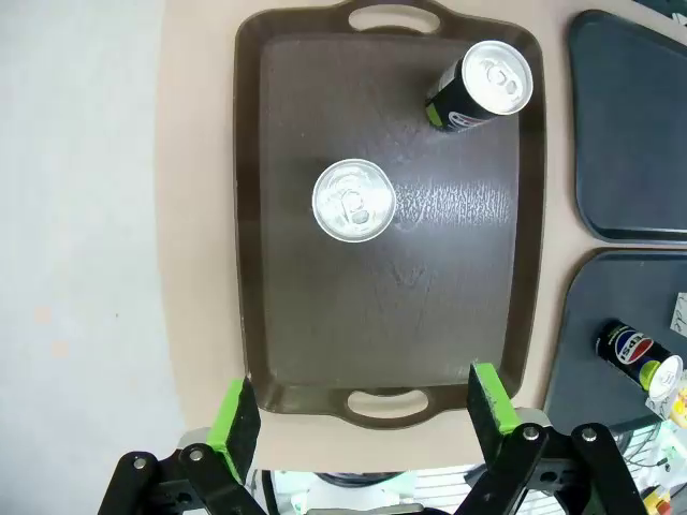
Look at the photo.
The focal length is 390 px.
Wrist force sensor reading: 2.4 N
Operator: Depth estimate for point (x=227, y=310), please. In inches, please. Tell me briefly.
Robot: Roughly 15 inches.
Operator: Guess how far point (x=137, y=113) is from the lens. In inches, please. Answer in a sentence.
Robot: That's 13 inches.
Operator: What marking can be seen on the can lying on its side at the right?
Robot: It has a round red, white and blue Pepsi logo on a black background.
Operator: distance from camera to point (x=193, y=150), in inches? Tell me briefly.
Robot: Looks like 14 inches.
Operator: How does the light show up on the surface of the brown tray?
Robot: It makes a pale, speckled glare on the tray's shiny surface.
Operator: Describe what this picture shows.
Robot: A gripper with black and green fingers is above a table holding a brown tray with two drink cans on it, with dark trays and another can off to the right.
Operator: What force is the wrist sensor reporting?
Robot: 2.4 N
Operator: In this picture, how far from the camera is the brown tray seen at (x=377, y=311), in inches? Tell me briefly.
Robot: Around 15 inches.
